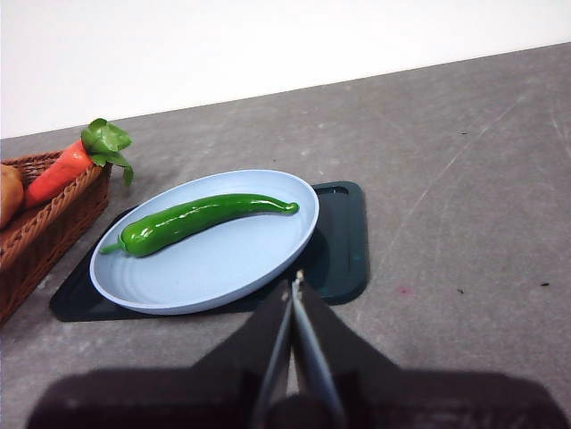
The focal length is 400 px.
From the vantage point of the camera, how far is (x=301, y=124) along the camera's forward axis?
58.2 cm

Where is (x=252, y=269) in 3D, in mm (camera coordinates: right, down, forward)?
(-33, 45, 322)

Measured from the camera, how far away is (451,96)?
21.57 inches

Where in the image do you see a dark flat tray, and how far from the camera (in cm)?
(343, 240), 33.6 cm

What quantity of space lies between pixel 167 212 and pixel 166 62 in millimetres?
459

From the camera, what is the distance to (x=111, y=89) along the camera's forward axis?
0.764m

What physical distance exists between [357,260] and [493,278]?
9.3cm

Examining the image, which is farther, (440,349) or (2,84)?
(2,84)

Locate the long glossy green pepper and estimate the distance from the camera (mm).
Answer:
[201, 217], 374 mm

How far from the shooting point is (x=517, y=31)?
25.01 inches

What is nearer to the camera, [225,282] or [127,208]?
[225,282]

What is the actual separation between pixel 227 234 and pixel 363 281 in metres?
0.142

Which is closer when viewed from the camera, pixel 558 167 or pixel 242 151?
pixel 558 167

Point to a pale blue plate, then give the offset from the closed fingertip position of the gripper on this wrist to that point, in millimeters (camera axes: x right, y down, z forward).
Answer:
(223,259), offset (-59, 14, 210)

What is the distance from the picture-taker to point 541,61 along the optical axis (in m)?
0.583

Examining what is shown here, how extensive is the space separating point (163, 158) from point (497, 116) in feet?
1.440

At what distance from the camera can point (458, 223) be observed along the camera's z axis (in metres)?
0.328

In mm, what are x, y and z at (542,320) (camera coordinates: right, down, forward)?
(148, 64, 240)

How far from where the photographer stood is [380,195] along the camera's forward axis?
1.272ft

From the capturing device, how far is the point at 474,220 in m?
0.328
